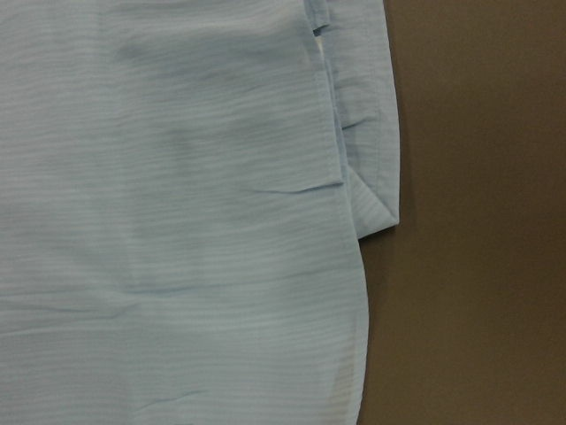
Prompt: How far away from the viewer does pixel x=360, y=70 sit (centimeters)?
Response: ~25.5 centimeters

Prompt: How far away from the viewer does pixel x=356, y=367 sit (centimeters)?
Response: ~25.9 centimeters

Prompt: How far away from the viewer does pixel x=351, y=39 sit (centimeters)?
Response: ~25.6 centimeters

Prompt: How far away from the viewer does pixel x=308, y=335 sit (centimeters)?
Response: ~26.4 centimeters

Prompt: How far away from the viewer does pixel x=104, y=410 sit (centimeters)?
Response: ~29.2 centimeters

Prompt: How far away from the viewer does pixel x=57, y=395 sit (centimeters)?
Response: ~29.9 centimeters

